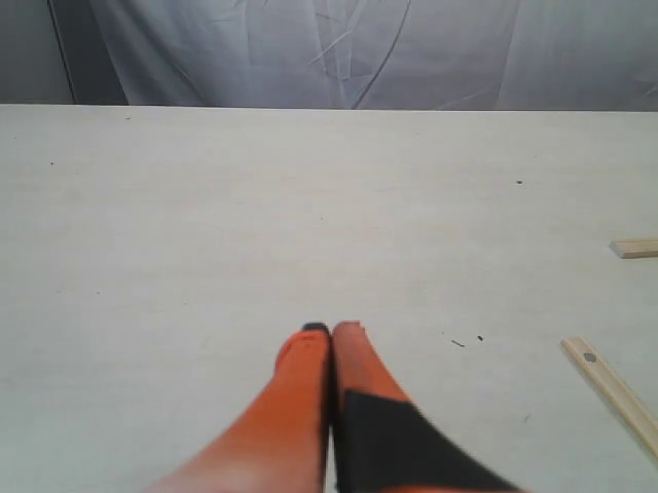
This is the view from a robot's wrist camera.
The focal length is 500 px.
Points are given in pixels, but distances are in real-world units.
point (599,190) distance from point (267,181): 34.5 centimeters
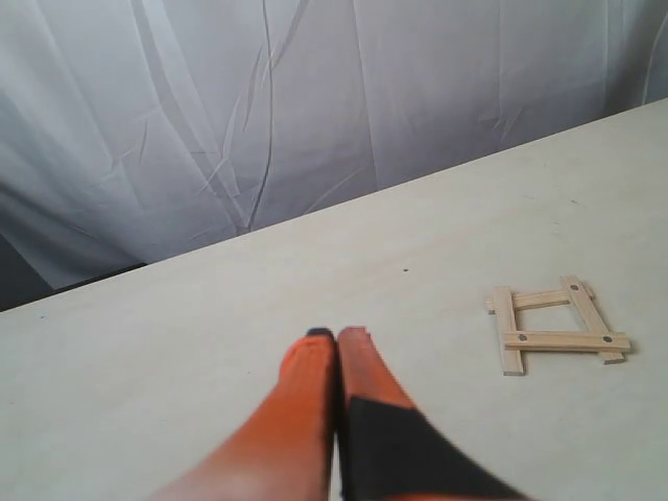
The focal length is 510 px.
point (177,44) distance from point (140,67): 6.0 centimeters
